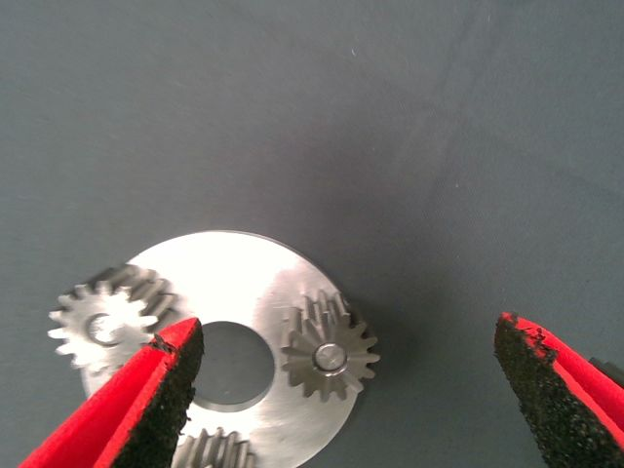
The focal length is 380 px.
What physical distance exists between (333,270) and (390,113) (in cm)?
8.0

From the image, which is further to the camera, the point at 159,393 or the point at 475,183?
the point at 475,183

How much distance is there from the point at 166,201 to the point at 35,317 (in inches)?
3.41

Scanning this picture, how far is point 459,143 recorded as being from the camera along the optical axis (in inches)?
7.10

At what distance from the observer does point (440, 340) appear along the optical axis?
19.8 centimetres

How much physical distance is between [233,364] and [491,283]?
0.140 meters

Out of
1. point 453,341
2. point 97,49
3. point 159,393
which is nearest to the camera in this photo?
point 159,393

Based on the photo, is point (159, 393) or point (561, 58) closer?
point (159, 393)

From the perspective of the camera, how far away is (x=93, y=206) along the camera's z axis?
17.3 cm

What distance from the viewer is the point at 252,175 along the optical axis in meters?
0.176

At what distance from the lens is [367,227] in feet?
0.605

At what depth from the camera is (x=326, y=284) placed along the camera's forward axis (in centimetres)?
18.0

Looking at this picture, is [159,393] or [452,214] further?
[452,214]

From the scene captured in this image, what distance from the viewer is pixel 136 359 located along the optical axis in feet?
0.260

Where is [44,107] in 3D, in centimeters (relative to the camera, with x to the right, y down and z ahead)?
(-12.1, -5.4, 16.4)

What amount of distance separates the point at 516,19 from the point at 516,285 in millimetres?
131

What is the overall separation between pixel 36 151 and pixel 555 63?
246 millimetres

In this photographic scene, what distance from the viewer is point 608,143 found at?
0.187 m

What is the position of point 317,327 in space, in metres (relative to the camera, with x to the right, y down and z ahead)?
(0.000, 0.040, 0.152)

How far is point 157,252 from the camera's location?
171 mm

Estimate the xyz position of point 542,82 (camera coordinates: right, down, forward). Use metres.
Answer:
(0.109, -0.071, 0.180)

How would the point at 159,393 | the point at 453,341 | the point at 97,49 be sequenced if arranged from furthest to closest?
the point at 453,341, the point at 97,49, the point at 159,393

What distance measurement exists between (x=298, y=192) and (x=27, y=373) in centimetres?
16.2
